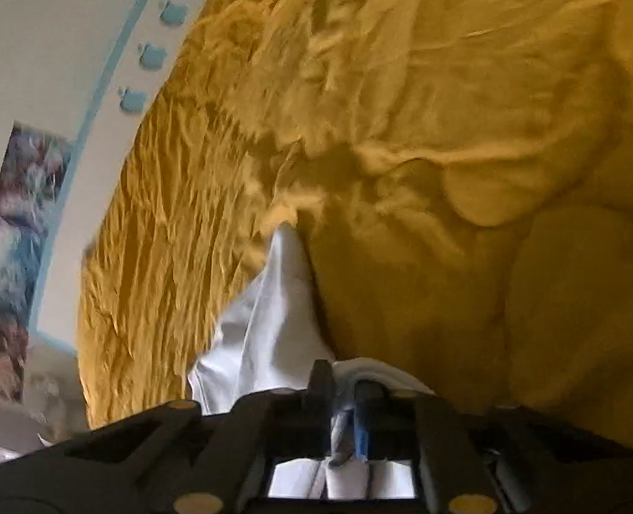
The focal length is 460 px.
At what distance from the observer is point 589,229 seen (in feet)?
0.396

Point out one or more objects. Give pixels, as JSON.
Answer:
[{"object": "white T-shirt", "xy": [272, 323]}]

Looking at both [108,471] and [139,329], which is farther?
[139,329]

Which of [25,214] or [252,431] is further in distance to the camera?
[25,214]

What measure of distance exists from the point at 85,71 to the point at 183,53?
1.502 ft

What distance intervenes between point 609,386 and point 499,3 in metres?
0.198

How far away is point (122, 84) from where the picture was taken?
1.470 metres

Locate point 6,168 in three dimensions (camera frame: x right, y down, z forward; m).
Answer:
(-1.198, -0.342, 1.483)

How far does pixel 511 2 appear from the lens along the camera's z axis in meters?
0.194

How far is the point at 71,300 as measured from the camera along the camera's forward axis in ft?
5.470

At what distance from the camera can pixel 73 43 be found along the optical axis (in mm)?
1403

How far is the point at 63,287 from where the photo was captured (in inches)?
64.88

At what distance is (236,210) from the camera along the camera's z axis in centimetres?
53.5

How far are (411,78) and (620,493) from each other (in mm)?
259

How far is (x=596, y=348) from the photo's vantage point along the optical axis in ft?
0.344

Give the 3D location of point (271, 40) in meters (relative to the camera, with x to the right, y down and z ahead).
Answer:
(-0.093, -0.432, 0.857)

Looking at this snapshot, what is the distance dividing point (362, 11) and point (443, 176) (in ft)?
0.971

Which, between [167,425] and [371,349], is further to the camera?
[371,349]
